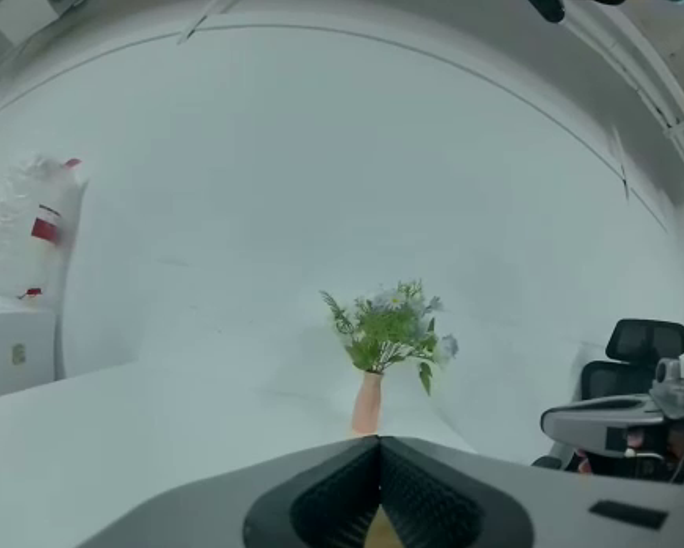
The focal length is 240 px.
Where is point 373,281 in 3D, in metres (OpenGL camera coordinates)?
(0.087, -0.019, -0.656)

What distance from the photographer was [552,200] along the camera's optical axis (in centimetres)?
76.6

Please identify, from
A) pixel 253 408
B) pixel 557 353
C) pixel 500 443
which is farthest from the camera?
pixel 557 353

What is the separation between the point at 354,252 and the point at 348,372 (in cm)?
33.2

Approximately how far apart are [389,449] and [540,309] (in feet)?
2.978

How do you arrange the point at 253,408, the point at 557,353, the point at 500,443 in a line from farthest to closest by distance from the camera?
1. the point at 557,353
2. the point at 500,443
3. the point at 253,408

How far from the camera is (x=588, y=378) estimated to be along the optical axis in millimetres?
598

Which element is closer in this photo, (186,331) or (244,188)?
(186,331)

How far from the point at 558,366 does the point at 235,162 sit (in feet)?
4.399

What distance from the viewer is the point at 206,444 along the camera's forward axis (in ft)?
0.962

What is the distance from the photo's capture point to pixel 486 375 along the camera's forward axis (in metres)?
0.620

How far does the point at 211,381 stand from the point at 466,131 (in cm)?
119.1

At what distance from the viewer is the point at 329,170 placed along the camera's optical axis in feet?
2.345

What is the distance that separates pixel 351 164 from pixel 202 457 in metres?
0.787

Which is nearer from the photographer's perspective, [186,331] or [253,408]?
[253,408]

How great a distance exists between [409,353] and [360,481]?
0.342 m

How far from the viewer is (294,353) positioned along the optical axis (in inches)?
23.90

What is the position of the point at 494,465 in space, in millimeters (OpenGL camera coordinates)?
(52, -66, -55)

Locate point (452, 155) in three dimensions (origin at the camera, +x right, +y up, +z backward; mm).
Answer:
(372, 434, -760)

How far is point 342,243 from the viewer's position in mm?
672

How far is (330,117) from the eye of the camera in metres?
0.757

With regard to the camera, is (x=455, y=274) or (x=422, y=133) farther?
(x=422, y=133)

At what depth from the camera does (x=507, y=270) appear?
2.267ft
